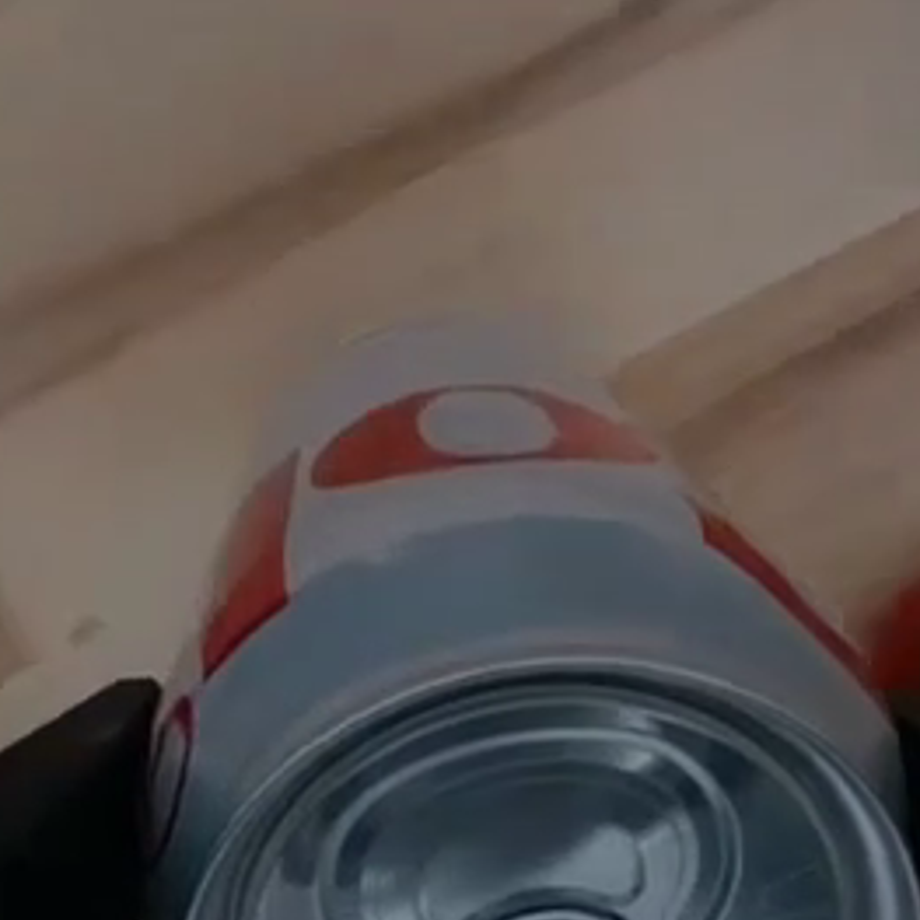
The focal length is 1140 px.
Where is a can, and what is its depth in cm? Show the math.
Location: (543, 851)
Opposite edges: (155, 745), (893, 745)
Span in the image = 893 - 155 = 738 px
Physical span ≈ 5.8 cm
Depth = focal length × physical span / span in the image = 1140 × 5.8 / 738 = 9.0 cm
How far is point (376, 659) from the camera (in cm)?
8.4
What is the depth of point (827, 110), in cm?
18.7
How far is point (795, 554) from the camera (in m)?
0.212
